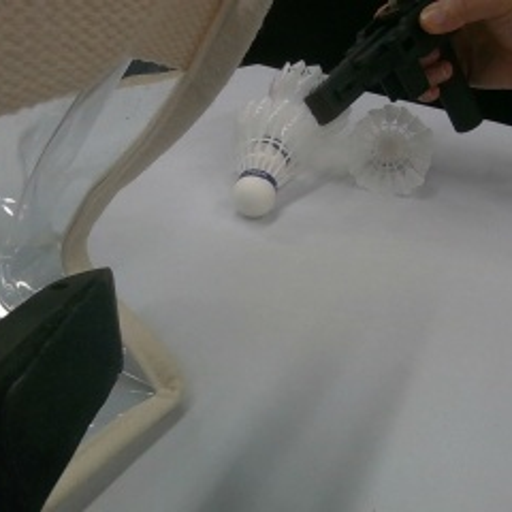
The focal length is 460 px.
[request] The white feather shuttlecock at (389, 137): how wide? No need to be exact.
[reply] roughly 0.06 m
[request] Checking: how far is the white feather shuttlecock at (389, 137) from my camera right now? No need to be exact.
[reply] Estimated at 0.34 m.
